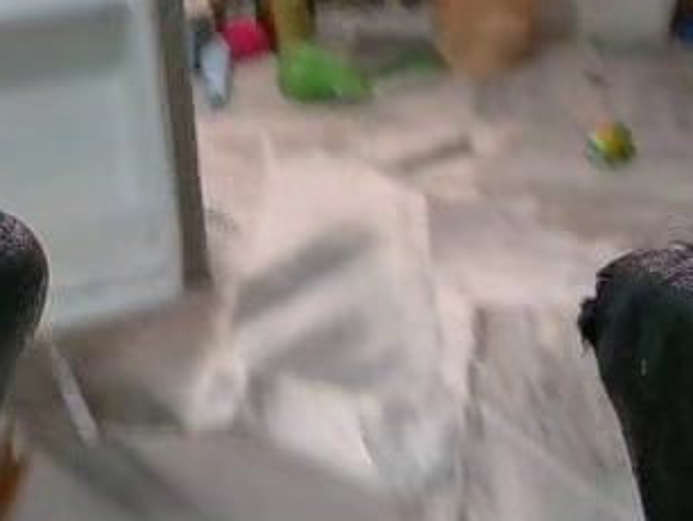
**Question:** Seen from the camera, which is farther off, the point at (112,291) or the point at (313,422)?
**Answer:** The point at (313,422)

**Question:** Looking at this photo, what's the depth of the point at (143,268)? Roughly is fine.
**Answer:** Roughly 98 cm

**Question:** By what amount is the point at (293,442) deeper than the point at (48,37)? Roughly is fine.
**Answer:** Roughly 37 cm

